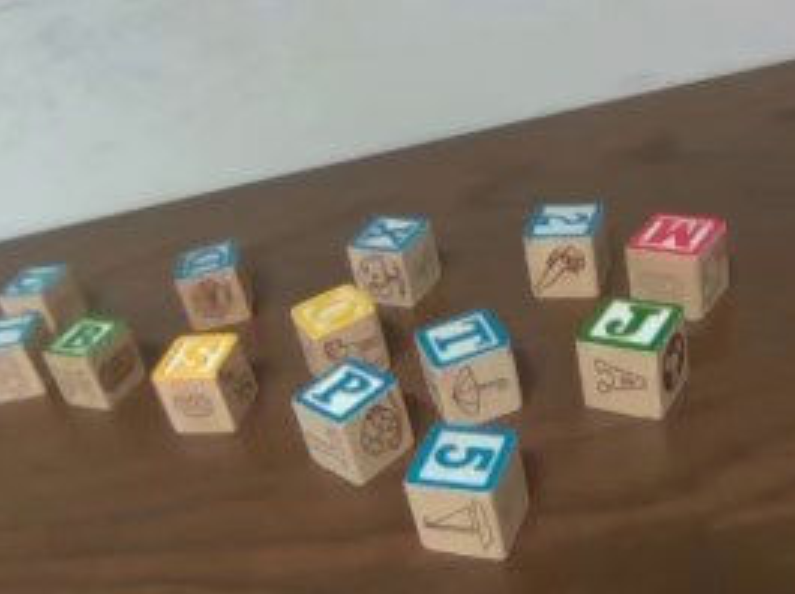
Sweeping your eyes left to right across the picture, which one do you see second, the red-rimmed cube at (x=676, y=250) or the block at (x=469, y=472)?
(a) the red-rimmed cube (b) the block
a
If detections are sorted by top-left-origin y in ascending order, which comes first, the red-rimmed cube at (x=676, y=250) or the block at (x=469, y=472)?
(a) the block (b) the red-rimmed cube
b
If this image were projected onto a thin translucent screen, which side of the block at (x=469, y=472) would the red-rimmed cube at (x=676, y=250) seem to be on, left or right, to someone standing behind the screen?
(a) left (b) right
a
